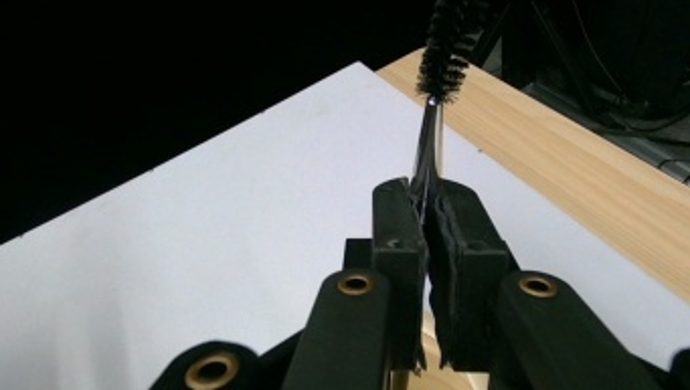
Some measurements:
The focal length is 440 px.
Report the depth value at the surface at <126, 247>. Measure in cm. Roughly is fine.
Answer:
39
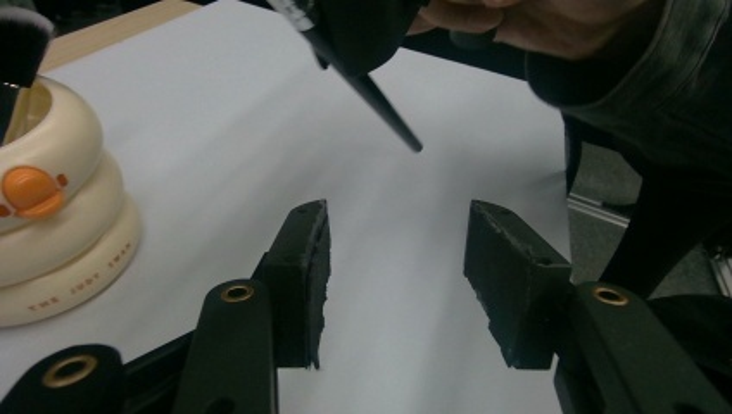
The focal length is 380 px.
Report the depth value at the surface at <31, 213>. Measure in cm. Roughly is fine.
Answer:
15
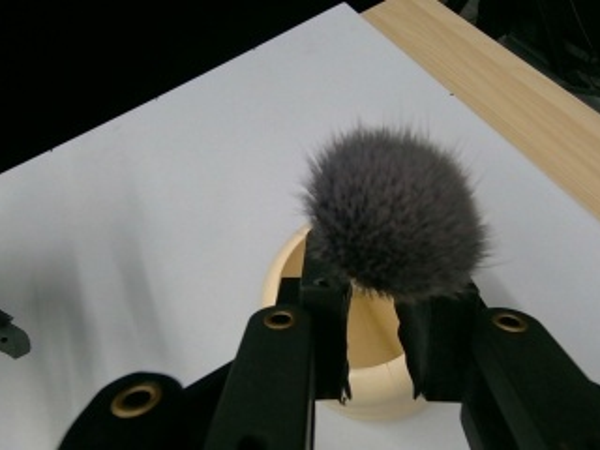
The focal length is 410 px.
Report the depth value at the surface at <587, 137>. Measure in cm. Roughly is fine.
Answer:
34
